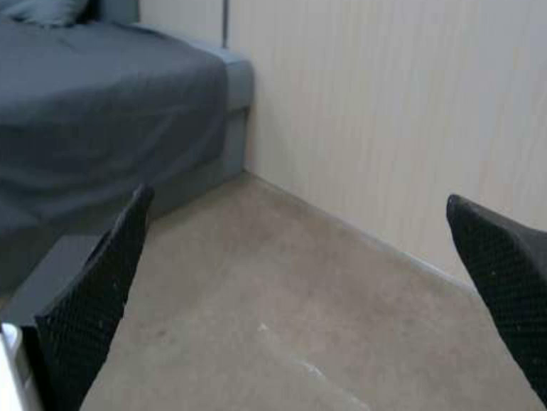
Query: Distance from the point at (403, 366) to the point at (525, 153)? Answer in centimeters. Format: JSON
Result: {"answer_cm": 42.1}
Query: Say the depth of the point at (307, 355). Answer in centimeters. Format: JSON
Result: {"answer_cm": 63.6}
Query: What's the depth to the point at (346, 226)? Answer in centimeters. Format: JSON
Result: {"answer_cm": 98.6}
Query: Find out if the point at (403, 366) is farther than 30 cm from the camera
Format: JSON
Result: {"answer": true}
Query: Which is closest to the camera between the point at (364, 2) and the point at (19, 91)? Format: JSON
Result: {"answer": "point at (19, 91)"}
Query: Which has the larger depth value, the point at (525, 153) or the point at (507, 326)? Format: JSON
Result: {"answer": "point at (525, 153)"}
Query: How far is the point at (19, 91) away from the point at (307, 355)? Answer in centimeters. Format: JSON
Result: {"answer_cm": 59.8}
